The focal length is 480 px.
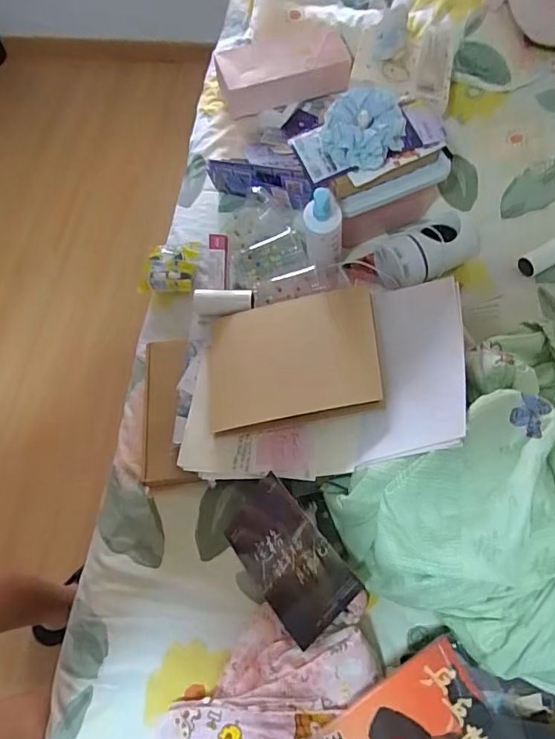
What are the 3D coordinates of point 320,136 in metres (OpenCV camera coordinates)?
(0.073, -0.386, 0.798)

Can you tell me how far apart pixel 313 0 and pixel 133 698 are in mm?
1401

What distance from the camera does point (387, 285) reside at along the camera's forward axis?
2.636ft

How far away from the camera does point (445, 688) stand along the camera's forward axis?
57.8 centimetres

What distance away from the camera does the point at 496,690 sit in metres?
0.60

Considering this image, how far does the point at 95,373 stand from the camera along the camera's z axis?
7.614 feet

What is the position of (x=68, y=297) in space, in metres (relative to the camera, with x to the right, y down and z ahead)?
(-0.919, -0.323, 2.251)

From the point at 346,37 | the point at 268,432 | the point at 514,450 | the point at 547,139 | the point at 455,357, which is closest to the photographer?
the point at 514,450

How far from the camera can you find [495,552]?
0.54m

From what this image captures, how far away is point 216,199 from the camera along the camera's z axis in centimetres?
101.7

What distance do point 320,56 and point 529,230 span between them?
0.56m

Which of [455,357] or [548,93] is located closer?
[455,357]

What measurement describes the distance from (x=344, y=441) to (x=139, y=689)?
44.7 centimetres

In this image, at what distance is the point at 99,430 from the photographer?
7.650 ft

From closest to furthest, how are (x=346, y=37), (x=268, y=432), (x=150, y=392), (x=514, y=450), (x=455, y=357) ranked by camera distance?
(x=514, y=450) < (x=455, y=357) < (x=268, y=432) < (x=150, y=392) < (x=346, y=37)

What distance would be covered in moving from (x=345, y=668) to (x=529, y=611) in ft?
0.79

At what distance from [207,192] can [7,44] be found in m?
1.41

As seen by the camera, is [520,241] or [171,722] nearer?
[171,722]

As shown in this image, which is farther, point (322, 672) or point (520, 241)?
point (520, 241)

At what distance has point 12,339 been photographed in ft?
7.38

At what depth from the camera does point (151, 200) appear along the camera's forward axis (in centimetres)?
210.9

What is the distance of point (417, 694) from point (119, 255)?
205.0 cm

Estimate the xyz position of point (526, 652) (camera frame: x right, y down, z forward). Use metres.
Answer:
(0.295, 0.335, 0.539)
